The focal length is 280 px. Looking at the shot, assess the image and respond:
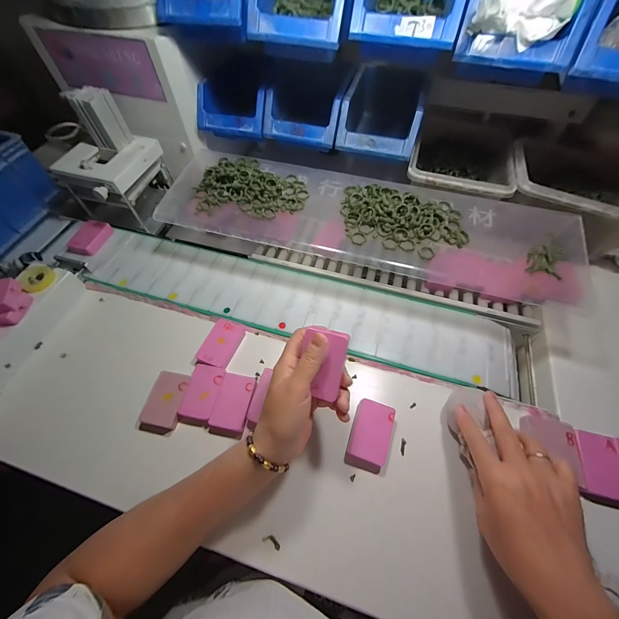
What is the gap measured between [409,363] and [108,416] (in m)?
0.546

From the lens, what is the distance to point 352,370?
0.407 metres

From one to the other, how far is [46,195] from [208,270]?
0.380 meters

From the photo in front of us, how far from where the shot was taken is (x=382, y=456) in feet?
1.112

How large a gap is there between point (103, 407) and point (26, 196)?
41.4cm

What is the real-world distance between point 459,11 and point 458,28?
15 mm

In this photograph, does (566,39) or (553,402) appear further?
(553,402)

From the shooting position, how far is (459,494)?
12.89 inches

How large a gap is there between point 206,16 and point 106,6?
6.39 inches

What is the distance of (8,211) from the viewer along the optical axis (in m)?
0.504

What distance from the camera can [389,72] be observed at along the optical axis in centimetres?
50.5

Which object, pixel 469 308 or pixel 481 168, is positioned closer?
pixel 469 308

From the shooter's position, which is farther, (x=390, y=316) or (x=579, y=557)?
(x=390, y=316)

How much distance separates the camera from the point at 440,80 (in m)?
0.499

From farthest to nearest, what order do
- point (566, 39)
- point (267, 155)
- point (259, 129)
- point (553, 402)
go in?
point (267, 155)
point (259, 129)
point (553, 402)
point (566, 39)

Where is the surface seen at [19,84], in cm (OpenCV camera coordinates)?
(-81.3, -63.2, 79.8)

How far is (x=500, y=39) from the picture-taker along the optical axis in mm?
320

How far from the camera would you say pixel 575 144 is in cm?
48.9

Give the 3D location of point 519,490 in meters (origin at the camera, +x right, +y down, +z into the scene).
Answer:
(0.181, 0.156, 0.245)

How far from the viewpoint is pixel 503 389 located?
0.392 metres

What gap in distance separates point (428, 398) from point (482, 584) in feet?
0.609

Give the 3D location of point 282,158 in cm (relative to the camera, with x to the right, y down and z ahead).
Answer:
(-6.5, -36.4, 68.6)

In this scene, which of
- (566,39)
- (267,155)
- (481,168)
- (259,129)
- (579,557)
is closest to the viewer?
(579,557)
